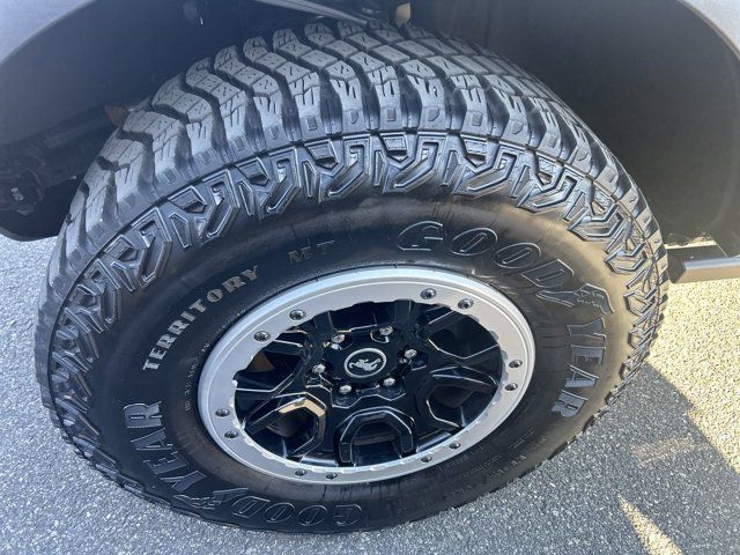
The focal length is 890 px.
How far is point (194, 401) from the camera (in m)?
1.240
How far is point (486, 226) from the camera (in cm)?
114.4
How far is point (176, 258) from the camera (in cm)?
110.6
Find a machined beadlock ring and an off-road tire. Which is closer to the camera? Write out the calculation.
Machined beadlock ring: pixel (367, 375), depth ≈ 130.3 cm
Off-road tire: pixel (332, 207), depth ≈ 110.5 cm
Compare the depths: 110.5 < 130.3
Closer: off-road tire
